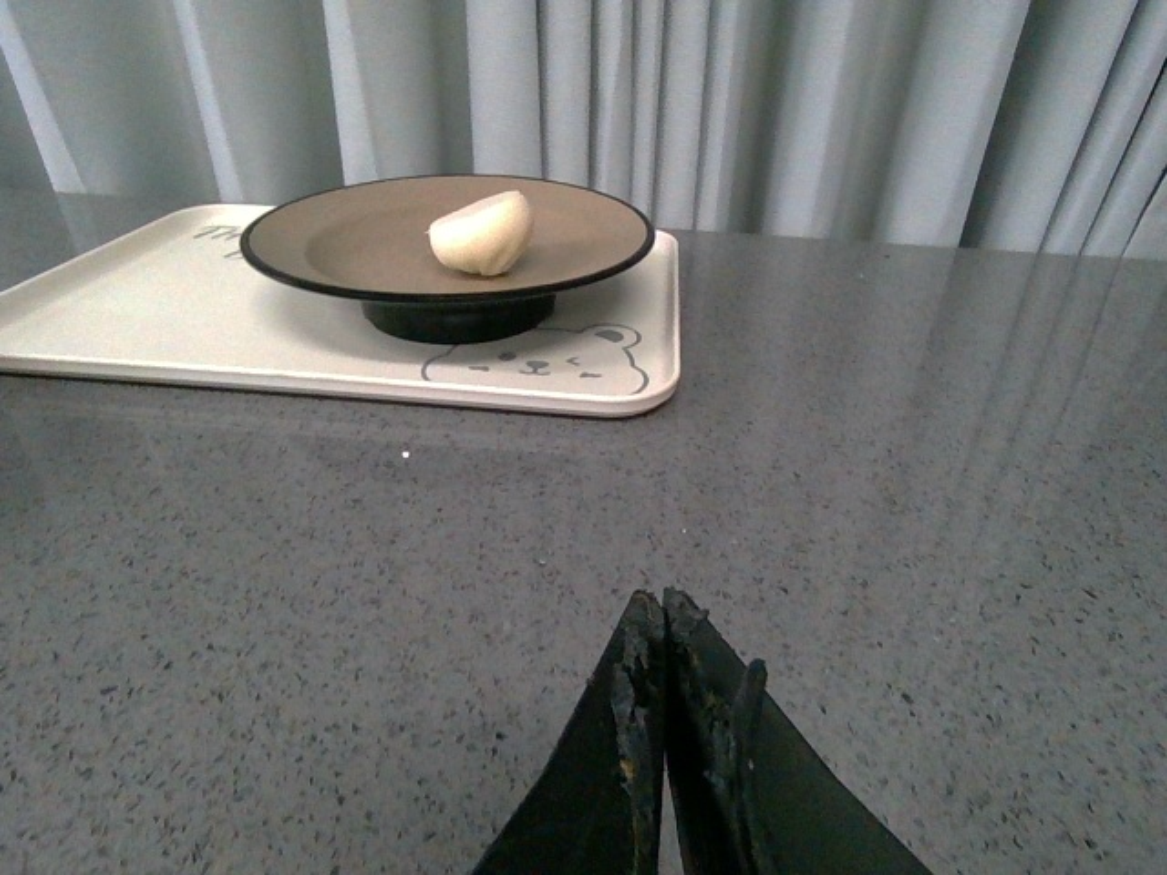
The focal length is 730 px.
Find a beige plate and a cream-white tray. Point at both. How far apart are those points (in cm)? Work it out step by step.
Beige plate: pixel (351, 241), depth ≈ 43.6 cm
Cream-white tray: pixel (165, 305), depth ≈ 44.2 cm
Difference in the image plane ≈ 12.2 cm
Depth difference = 44.2 − 43.6 = 0.6 cm
Distance = √(difference in the image plane² + depth difference²) = √(12.2² + 0.6²) = 12.2 cm
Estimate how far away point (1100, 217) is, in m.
0.561
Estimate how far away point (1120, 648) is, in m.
0.222
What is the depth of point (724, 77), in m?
0.533
